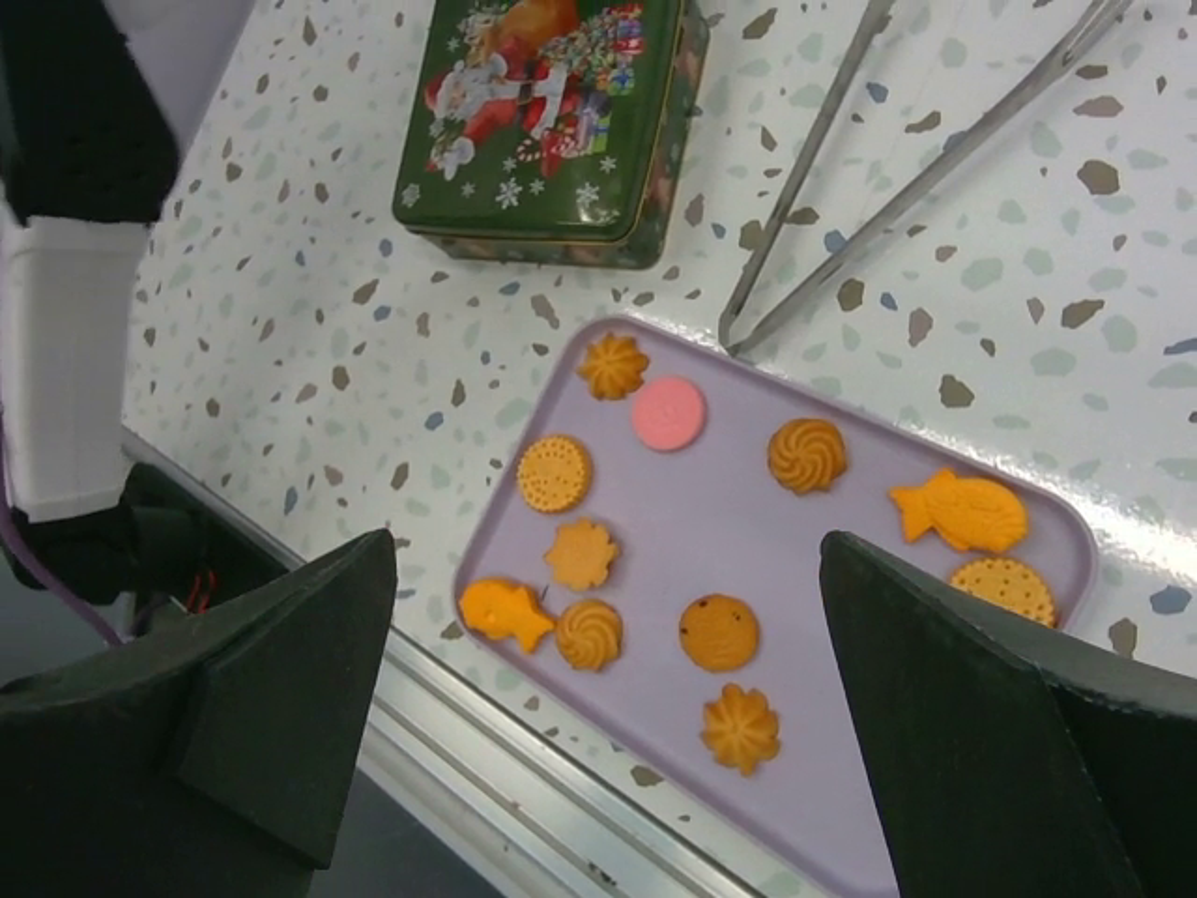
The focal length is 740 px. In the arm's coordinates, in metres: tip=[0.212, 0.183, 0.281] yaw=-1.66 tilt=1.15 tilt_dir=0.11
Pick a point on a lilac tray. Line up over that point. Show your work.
Lilac tray: at (790, 580)
Going straight down, the gripper lands at: (816, 598)
Error right in the image ≈ -0.013 m
Error up in the image ≈ 0.010 m
Image right, in the arm's axes = (cos(yaw), sin(yaw)) = (cos(-1.66), sin(-1.66)) = (-0.089, -0.996)
Image up, in the arm's axes = (-sin(yaw), cos(yaw)) = (0.996, -0.089)
Move = error right × image right + error up × image up = -0.013 × (-0.089, -0.996) + 0.010 × (0.996, -0.089) = (0.011, 0.012) m
Target = tip + move = (0.212, 0.183) + (0.011, 0.012) = (0.223, 0.195) m
Distance to move = √(0.011² + 0.012²) = 0.016 m
Lined up before the move (within 0.02 m)? 0.016 < 0.02, so yes
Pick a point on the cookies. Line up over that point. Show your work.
Cookies: at (719, 631)
Going straight down, the gripper lands at: (816, 598)
Error right in the image ≈ -0.051 m
Error up in the image ≈ -0.017 m
Image right, in the arm's axes = (cos(yaw), sin(yaw)) = (cos(-1.66), sin(-1.66)) = (-0.089, -0.996)
Image up, in the arm's axes = (-sin(yaw), cos(yaw)) = (0.996, -0.089)
Move = error right × image right + error up × image up = -0.051 × (-0.089, -0.996) + (-0.017) × (0.996, -0.089) = (-0.012, 0.052) m
Target = tip + move = (0.212, 0.183) + (-0.012, 0.052) = (0.200, 0.235) m
Distance to move = √((-0.012)² + 0.052²) = 0.053 m
Lined up before the move (within 0.02 m)? 0.053 ≥ 0.02, so no
